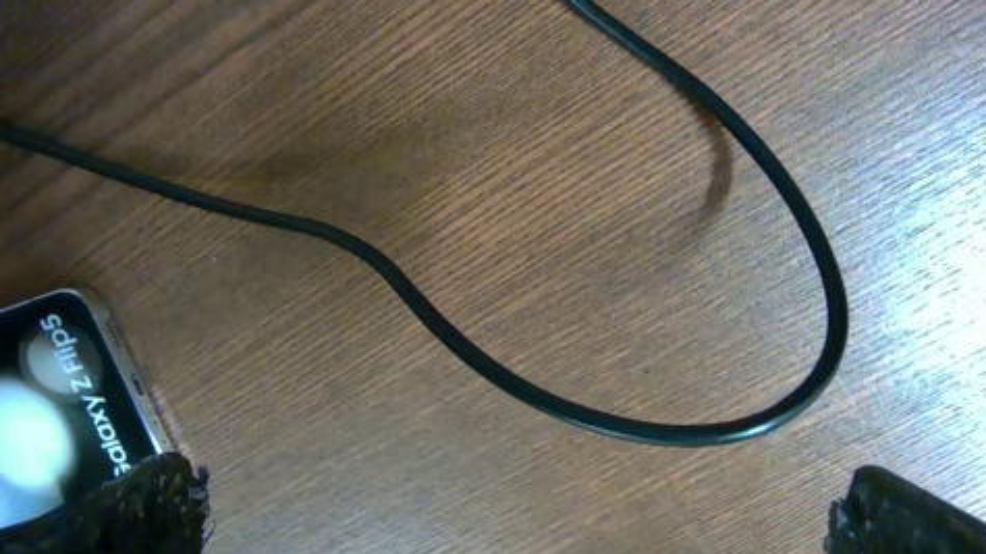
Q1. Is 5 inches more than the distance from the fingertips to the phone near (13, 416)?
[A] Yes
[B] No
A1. B

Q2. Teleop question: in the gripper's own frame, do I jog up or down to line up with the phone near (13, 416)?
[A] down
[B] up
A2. A

